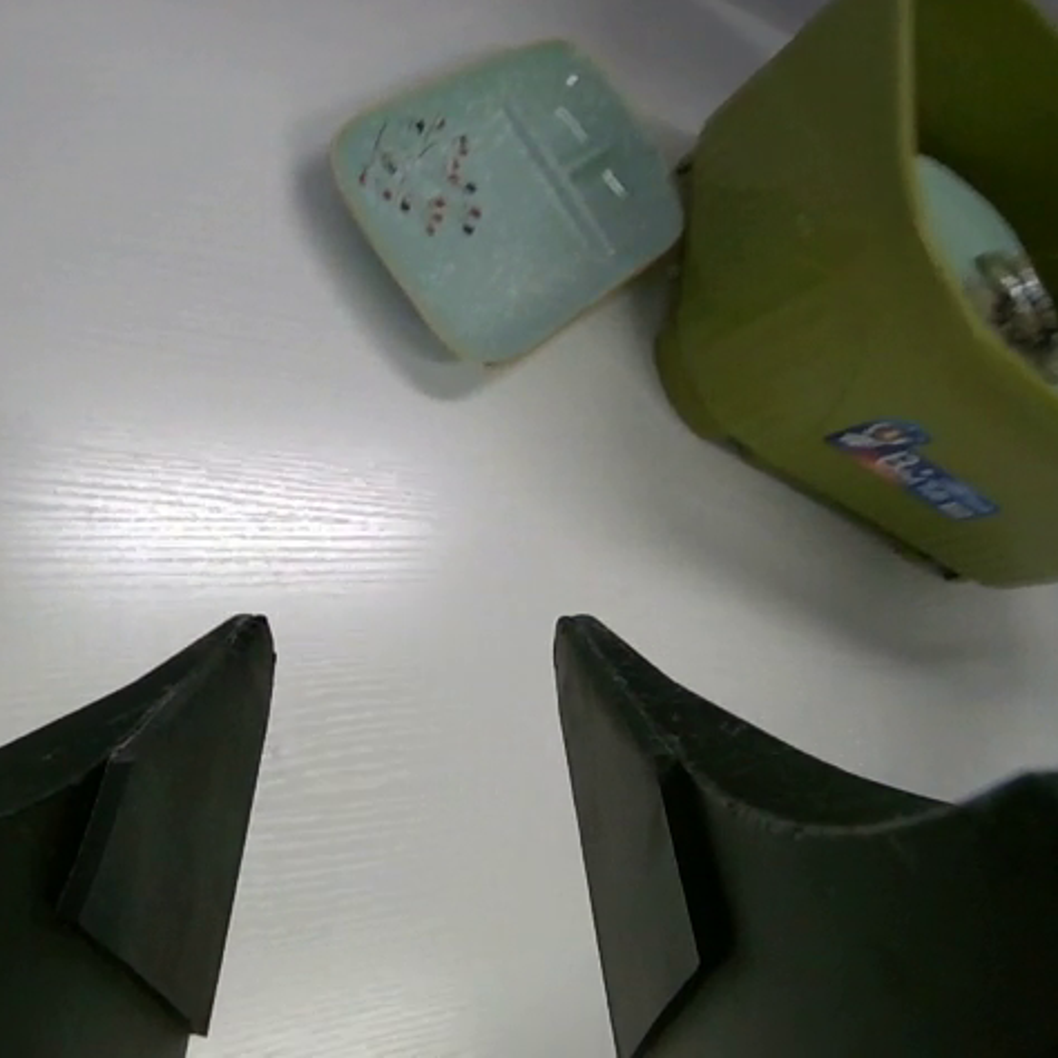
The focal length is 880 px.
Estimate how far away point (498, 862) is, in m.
0.361
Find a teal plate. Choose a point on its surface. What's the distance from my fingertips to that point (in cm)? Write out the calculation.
Where the fingertips would meet: at (409, 630), depth ≈ 14.9 cm
Teal plate: at (510, 188), depth ≈ 44.7 cm
Ahead = object depth - fingertip depth = 44.7 - 14.9 = 29.8 cm
Right of the fingertips ≈ 4.0 cm
Down from the fingertips ≈ -19.4 cm
Distance = √(ahead² + right² + down²) = √(29.8² + 4.0² + (-19.4)²) = 35.8 cm
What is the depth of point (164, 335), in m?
0.339
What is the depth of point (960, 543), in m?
0.525
